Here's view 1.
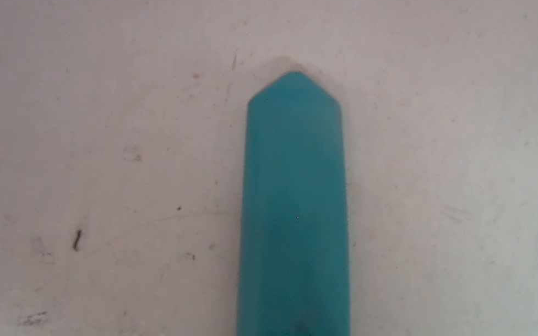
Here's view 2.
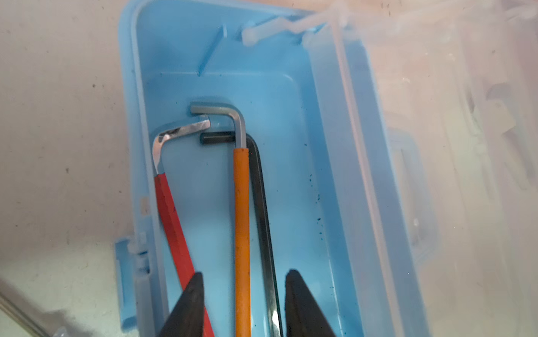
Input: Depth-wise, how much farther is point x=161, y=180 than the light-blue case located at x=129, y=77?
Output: 5.6 cm
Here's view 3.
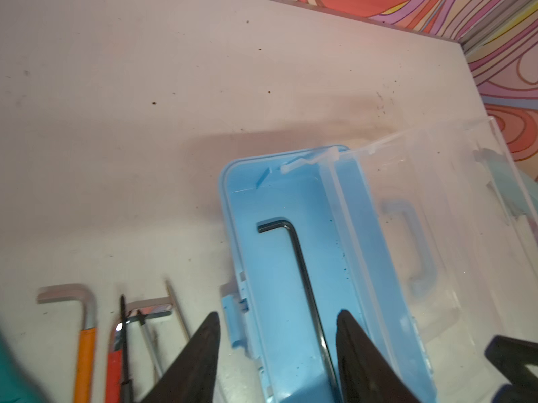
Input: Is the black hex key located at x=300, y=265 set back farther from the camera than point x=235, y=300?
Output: yes
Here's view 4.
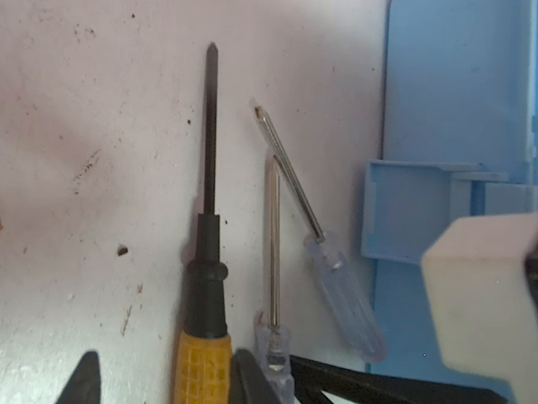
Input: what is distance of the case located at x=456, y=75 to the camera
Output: 22.5 cm
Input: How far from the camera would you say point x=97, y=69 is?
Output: 12.8 cm
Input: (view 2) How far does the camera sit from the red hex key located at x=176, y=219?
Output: 16.1 cm
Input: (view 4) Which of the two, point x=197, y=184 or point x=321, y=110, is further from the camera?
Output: point x=321, y=110
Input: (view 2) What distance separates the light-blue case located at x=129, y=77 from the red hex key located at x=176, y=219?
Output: 9.0 cm
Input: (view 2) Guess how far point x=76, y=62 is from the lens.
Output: 14.7 cm
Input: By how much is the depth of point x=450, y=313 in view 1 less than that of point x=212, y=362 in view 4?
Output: 5.8 cm
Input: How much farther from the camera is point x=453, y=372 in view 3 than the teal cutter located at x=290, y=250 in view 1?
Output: 21.6 cm
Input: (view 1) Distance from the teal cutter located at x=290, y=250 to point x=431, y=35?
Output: 6.5 cm
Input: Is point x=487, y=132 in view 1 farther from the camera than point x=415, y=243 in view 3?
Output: no
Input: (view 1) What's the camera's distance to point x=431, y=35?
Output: 10.0 cm
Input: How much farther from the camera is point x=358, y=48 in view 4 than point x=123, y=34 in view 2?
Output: 13.6 cm
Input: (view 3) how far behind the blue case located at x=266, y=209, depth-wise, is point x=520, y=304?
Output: 9.3 cm
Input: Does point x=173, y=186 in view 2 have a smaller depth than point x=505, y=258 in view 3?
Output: yes
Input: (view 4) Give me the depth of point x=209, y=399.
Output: 15.2 cm
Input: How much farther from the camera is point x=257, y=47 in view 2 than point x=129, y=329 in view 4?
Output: 2.4 cm
